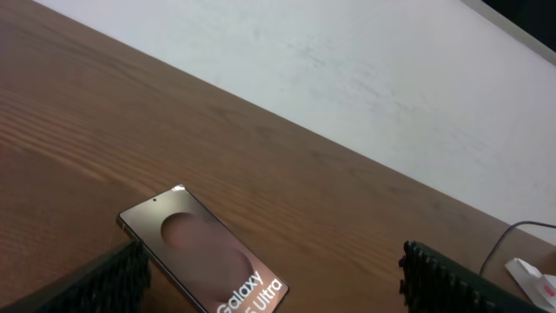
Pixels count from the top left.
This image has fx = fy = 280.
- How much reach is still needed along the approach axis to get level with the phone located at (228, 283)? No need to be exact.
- 10 centimeters
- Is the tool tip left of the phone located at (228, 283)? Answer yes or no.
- no
